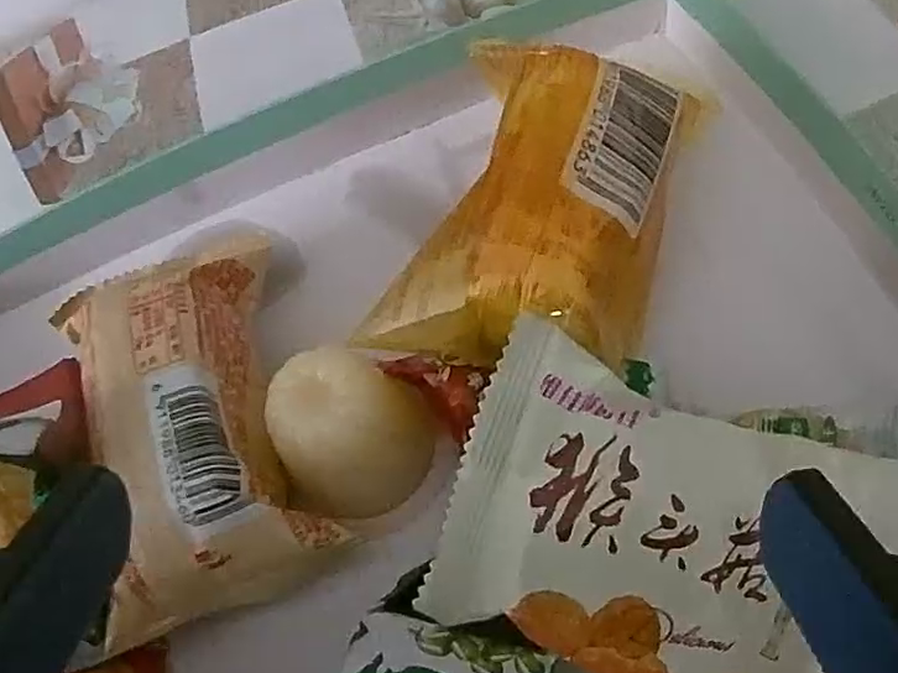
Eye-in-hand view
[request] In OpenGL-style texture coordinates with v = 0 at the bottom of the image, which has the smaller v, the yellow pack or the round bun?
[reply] the round bun
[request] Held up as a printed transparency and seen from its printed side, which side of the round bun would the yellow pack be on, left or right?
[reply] right
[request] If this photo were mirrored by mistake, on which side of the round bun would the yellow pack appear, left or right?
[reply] left
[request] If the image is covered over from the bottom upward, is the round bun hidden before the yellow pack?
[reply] yes
